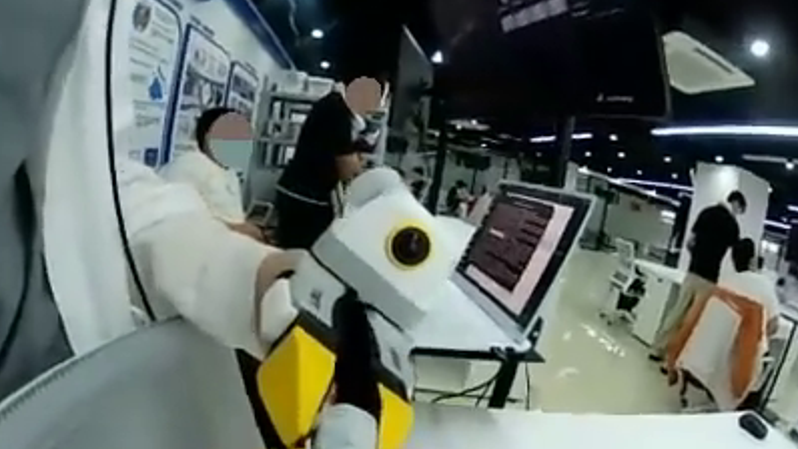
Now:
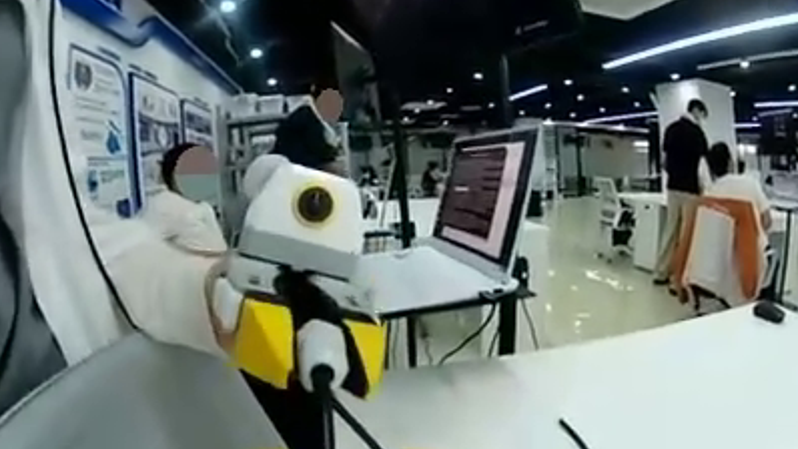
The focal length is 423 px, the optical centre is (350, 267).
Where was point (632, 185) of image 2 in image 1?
[650, 253]
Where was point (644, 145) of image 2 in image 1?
[671, 216]
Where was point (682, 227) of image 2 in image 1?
[690, 311]
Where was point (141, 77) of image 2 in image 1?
[198, 30]
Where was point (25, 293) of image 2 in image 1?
[36, 268]
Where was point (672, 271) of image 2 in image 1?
[668, 351]
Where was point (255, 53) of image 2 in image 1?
[316, 33]
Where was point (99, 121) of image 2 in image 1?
[147, 65]
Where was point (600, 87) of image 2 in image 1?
[643, 150]
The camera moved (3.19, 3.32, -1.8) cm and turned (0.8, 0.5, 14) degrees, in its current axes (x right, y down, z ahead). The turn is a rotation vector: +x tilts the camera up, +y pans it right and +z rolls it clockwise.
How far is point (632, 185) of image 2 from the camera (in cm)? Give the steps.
Match in image 1: (650, 253)
Lens distortion: too large to triangulate
Depth by eye ≈ 438.6 cm
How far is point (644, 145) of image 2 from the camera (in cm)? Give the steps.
Match in image 1: (671, 216)
Lens distortion: too large to triangulate
Depth by eye ≈ 442.3 cm
